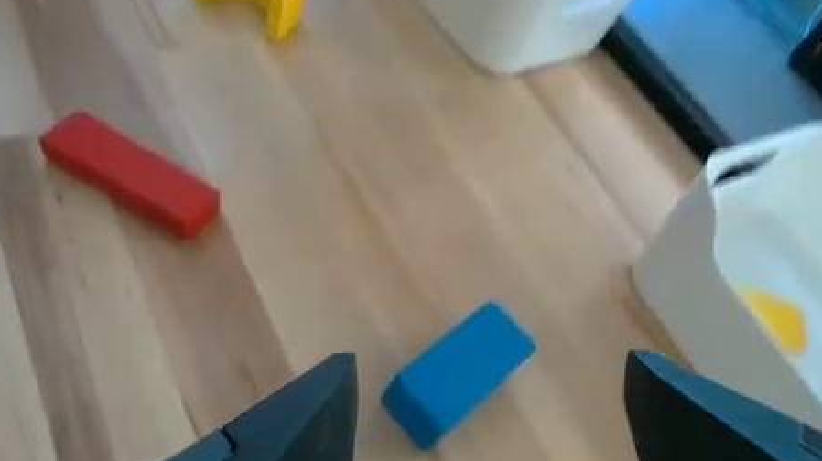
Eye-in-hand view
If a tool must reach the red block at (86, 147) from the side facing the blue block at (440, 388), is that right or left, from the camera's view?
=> Right.
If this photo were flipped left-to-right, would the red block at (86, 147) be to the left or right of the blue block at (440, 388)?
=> Right.
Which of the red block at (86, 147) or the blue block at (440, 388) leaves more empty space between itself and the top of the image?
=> The blue block.
